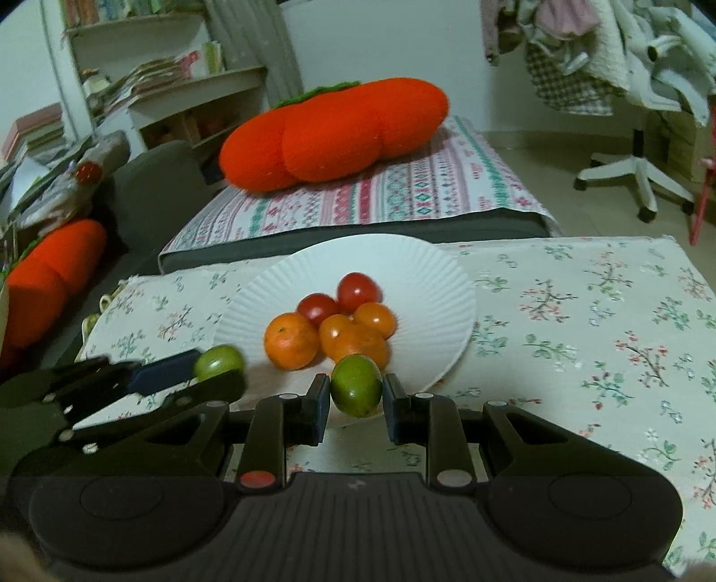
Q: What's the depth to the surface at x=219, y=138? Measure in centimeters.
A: ~157.7 centimeters
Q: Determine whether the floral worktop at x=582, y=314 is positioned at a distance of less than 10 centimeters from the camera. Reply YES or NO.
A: NO
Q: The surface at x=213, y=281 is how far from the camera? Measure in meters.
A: ~0.403 meters
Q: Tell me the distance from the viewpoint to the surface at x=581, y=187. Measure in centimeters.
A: ~103.7 centimeters
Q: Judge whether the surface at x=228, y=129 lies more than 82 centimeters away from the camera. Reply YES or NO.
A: YES
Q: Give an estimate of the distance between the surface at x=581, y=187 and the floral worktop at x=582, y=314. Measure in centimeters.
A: ~115.7 centimeters
